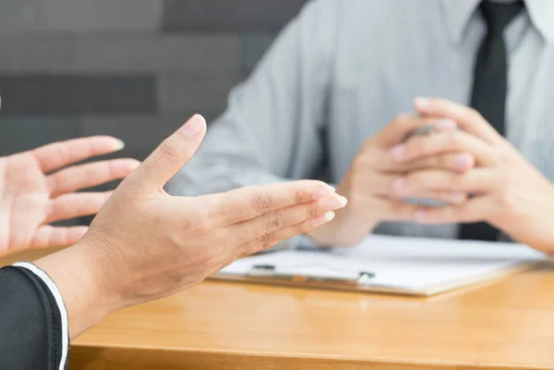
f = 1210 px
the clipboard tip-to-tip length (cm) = 32.4
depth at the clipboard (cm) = 117.1
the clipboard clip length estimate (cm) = 11.3
